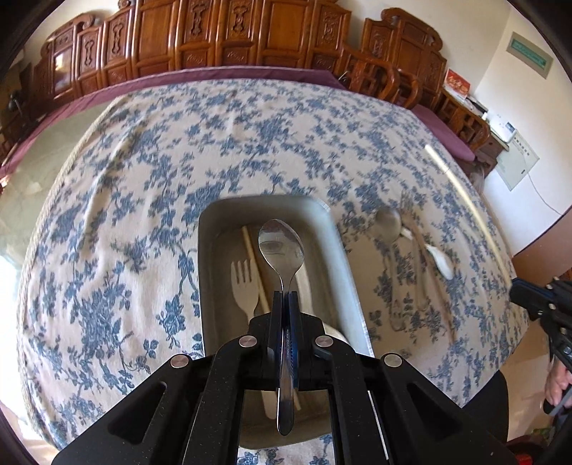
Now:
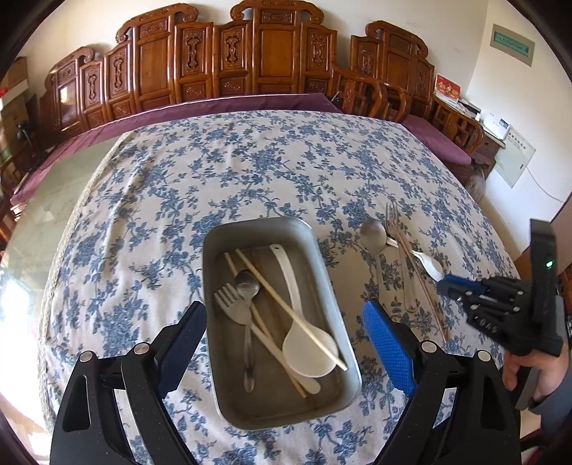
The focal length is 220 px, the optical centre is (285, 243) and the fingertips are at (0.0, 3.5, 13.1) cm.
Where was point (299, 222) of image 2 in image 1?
[314, 200]
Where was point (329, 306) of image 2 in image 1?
[345, 300]
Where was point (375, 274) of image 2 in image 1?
[388, 267]
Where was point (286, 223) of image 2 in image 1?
[298, 201]
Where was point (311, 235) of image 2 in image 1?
[328, 217]
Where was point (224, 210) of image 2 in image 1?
[223, 182]
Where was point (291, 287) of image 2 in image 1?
[300, 276]
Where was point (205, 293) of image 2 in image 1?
[199, 278]
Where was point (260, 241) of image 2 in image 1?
[265, 220]
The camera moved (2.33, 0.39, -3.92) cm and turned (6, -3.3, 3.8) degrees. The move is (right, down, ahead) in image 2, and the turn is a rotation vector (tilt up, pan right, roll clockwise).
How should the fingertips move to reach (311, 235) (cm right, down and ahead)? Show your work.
Same point in image 1: (328, 217)
Lens distortion: small
With the camera's turn undone = (328, 217) rotated by (-6, 3.3, -3.8) degrees = (340, 237)
Disparity in x = 340 - 311 = 29 px
Pixels from centre = 340 - 285 = 55 px
Depth = (focal length * move right - pixels from centre * move ahead) / disparity = (220 * 2.33 - 55 * (-3.92)) / 29 = (512.6 - (-215.6)) / 29 = 728.2 / 29 = 25.1 cm
Right of the camera = (x - centre x) * depth / focal length = (311 - 285) * 25.1 / 220 = 3.0 cm
Down from the camera = (y - centre y) * depth / focal length = (235 - 243) * 25.1 / 220 = -0.9 cm
Offset = (right, down, depth) - fingertips = (3.0, -0.9, 25.1) - (0.0, 3.5, 13.1) = (3.0, -4.4, 12.0) cm
Between the fingers? no
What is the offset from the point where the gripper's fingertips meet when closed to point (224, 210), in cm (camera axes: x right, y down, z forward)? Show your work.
Same point in image 1: (223, 182)
Lens distortion: too large to triangulate
Depth: about 32.7 cm
Right of the camera: about -9.4 cm
Down from the camera: about -5.0 cm
Offset = (right, down, depth) - fingertips = (-9.4, -5.0, 32.7) - (0.0, 3.5, 13.1) = (-9.4, -8.5, 19.6) cm
Between the fingers? no
